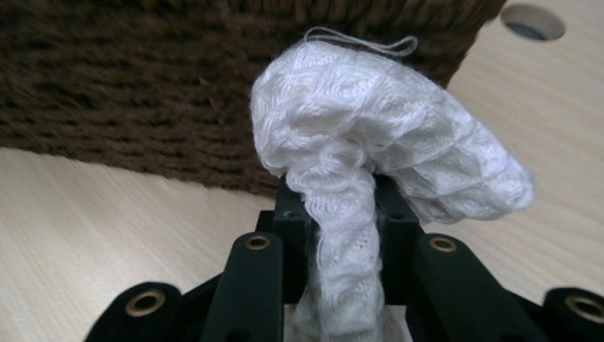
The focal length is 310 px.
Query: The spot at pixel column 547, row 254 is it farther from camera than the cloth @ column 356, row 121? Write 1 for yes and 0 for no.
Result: 1
